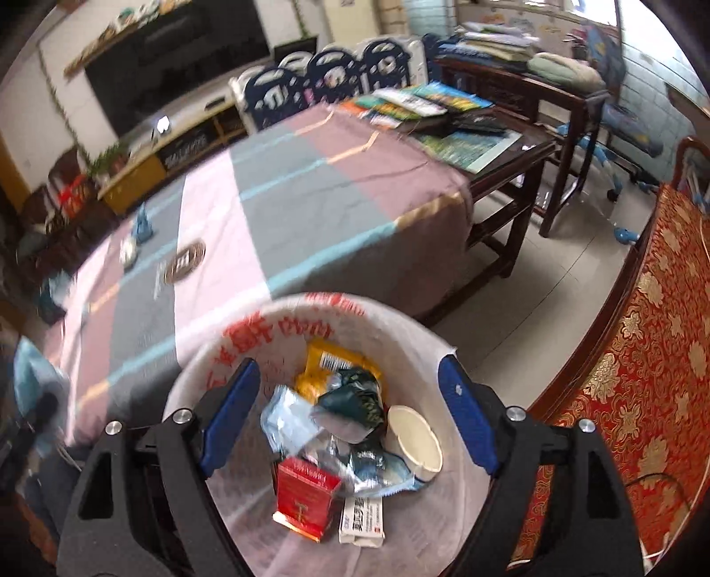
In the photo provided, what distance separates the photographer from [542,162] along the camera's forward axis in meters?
0.422

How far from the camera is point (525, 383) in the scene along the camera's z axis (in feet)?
1.809

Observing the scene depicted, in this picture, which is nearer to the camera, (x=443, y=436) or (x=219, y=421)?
(x=219, y=421)

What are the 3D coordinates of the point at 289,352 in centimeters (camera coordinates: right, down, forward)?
(-6.5, 6.8, 27.6)

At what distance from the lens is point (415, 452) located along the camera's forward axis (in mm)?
220

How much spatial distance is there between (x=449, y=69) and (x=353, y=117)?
53.9cm

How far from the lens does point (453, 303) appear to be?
67.4 centimetres

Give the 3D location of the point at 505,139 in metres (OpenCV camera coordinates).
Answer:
(0.281, -0.272, 0.387)

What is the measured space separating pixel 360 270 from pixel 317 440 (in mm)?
184

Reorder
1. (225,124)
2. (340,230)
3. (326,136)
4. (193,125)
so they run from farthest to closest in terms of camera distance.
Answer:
(225,124) → (193,125) → (326,136) → (340,230)

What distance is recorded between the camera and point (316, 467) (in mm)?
212

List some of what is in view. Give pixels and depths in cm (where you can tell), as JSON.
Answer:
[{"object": "dark green crumpled wrapper", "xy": [353, 397], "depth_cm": 20.6}, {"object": "paper cup", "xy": [415, 440], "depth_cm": 23.0}, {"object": "dark wooden side table", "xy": [533, 147], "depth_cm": 36.5}, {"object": "red patterned chair", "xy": [644, 355]}, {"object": "red box", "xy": [306, 497], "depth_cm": 19.3}, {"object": "trash bag", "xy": [426, 337], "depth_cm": 20.2}]

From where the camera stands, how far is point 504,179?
0.355 metres

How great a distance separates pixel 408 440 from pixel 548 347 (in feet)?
1.953

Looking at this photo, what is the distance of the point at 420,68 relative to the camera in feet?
4.613

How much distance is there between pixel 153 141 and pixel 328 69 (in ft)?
5.611

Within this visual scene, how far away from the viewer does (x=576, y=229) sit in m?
0.787
